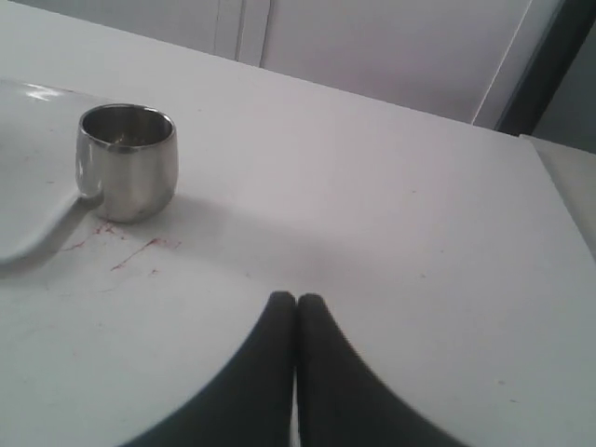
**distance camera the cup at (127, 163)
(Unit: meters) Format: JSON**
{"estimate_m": 0.345}

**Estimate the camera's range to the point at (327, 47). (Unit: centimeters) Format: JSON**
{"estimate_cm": 104.0}

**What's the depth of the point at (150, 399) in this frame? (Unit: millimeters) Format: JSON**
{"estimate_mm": 271}

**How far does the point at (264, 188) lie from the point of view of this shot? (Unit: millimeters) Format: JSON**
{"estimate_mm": 473}

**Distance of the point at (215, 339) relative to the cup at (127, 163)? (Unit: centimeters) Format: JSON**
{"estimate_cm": 14.5}

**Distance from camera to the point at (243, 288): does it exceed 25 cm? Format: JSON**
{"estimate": true}

